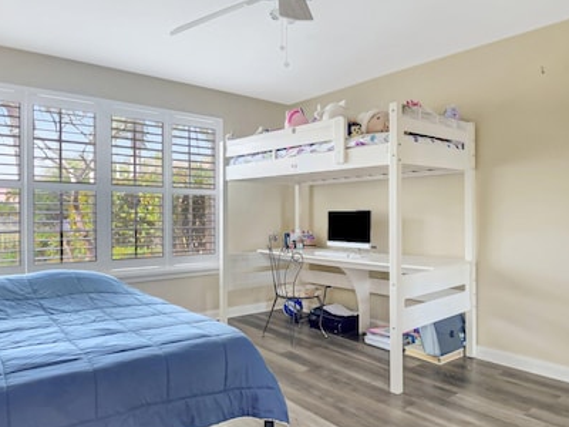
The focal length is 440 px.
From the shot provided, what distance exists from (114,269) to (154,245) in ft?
1.40

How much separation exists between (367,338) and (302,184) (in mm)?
1899

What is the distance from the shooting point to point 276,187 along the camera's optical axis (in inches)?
201

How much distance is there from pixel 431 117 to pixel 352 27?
2.73 ft

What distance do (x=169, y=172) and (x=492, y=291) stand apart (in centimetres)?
301

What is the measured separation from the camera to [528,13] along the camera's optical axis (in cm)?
286

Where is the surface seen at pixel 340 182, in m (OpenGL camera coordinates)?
(0.58, 0.32, -4.60)

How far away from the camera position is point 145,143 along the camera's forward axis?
4.16 meters

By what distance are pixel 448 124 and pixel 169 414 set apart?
2642mm

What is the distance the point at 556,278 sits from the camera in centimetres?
299

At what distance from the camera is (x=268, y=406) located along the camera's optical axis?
1871mm

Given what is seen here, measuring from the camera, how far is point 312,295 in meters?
4.05

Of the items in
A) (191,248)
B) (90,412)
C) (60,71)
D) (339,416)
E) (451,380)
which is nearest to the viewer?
(90,412)

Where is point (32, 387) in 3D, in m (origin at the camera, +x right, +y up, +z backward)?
(-0.80, -0.55, -1.41)

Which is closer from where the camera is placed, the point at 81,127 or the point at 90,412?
the point at 90,412

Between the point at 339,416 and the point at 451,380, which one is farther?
the point at 451,380

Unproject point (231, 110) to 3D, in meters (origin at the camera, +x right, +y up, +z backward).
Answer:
(-0.57, 1.09, -4.74)

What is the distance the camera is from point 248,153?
3.95m

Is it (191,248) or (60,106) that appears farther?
(191,248)

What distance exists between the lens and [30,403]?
138 cm

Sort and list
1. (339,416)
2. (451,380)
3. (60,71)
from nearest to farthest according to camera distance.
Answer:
(339,416) < (451,380) < (60,71)

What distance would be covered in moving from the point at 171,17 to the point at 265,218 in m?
2.52

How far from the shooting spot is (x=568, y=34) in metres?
2.94
